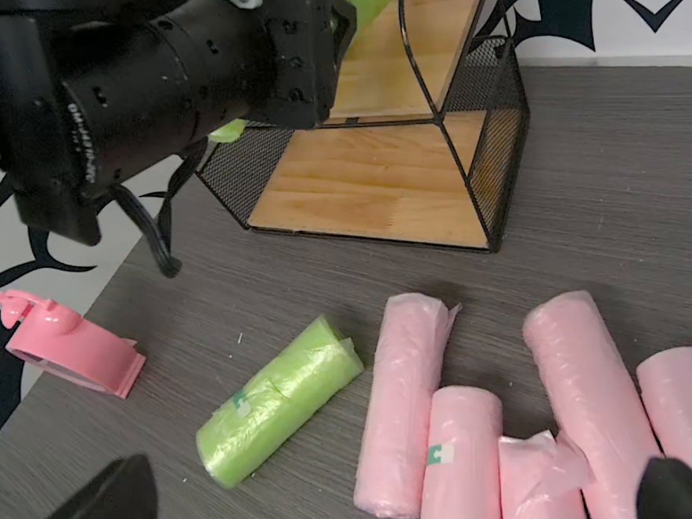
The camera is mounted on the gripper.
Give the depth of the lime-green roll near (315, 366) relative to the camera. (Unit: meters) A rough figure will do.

Close to 0.41 m.

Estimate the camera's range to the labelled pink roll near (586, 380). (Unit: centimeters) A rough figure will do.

I'd say 33 cm.

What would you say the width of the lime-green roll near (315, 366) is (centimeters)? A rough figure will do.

I'd estimate 5 cm.

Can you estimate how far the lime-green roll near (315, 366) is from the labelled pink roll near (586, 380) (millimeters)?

It comes to 202 mm.

